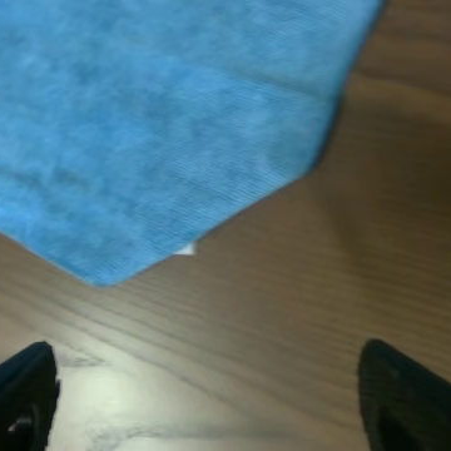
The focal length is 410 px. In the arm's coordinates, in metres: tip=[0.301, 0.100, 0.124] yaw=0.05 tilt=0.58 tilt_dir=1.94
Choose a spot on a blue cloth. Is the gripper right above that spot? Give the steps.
Blue cloth: at (100, 119)
Spot straight below the gripper: (251, 313)
Gap right in the picture ≈ -0.092 m
Gap up in the picture ≈ 0.117 m
Picture right, in the arm's axes = (cos(yaw), sin(yaw)) = (cos(0.05), sin(0.05)) = (0.999, 0.050)
Picture up, in the arm's axes = (-sin(yaw), cos(yaw)) = (-0.050, 0.999)
Move = gap right × picture right + gap up × picture up = -0.092 × (0.999, 0.050) + 0.117 × (-0.050, 0.999) = (-0.098, 0.112) m
Goal = tip + move = (0.301, 0.100) + (-0.098, 0.112) = (0.203, 0.212) m
Distance to move = √((-0.098)² + 0.112²) = 0.149 m
Lined up (within 0.02 m)? 0.149 ≥ 0.02, so no
